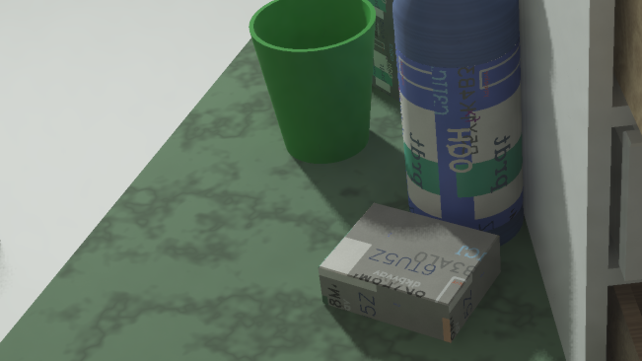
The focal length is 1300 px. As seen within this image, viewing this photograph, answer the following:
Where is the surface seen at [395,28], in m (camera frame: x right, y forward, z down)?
(0.041, 0.717, -0.084)

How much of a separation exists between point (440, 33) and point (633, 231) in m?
0.172

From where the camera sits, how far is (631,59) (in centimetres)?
53.2

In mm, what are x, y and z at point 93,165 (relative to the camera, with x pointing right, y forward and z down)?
(-453, 2584, -30)

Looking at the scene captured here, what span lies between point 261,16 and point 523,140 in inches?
7.91

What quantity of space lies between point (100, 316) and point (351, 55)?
0.223 meters

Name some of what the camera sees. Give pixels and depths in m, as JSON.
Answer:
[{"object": "box", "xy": [410, 271], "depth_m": 0.723}, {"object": "cup", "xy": [321, 78], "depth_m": 0.818}]

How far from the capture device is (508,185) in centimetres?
75.7

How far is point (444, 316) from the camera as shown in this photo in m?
0.703

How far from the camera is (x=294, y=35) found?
2.883 feet

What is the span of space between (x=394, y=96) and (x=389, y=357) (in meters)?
0.263

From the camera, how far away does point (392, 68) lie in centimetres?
90.8

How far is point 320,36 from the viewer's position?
0.883 meters

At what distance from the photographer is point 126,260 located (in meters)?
0.805

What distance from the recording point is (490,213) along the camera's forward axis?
76.0 cm
